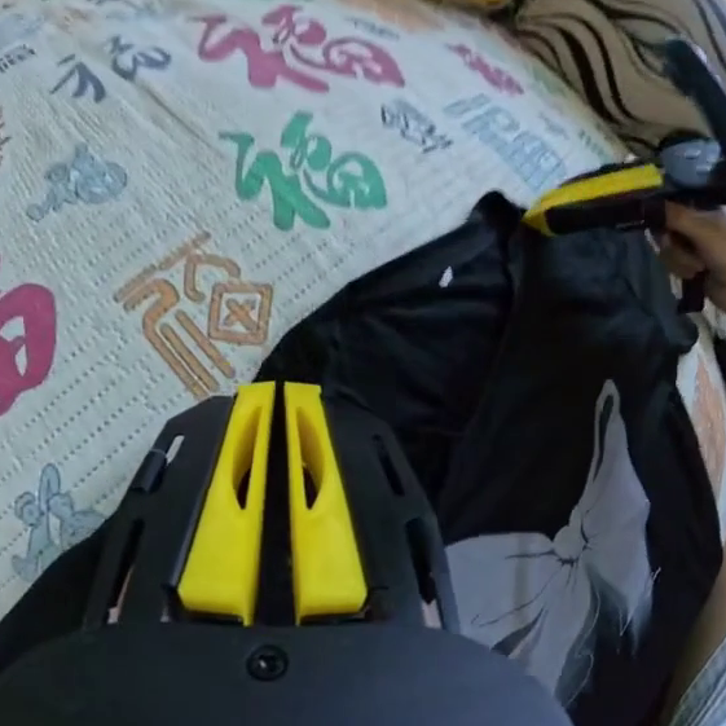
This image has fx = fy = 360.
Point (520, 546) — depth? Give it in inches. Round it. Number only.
9

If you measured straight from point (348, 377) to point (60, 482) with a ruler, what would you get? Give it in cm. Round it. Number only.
18

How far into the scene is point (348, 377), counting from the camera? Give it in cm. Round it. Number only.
21

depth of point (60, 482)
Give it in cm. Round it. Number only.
14

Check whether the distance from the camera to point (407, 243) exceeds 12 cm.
yes

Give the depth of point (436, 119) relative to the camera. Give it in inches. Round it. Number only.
14

